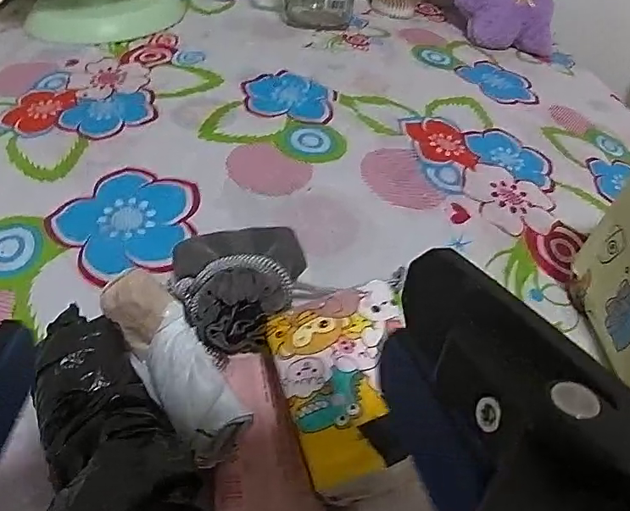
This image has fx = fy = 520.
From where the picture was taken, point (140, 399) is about 170 millimetres away.
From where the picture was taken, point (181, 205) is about 285 millimetres away.
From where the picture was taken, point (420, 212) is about 310 millimetres away.
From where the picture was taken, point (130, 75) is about 389 millimetres away.
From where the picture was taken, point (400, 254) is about 282 millimetres away.
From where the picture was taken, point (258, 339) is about 204 millimetres away.
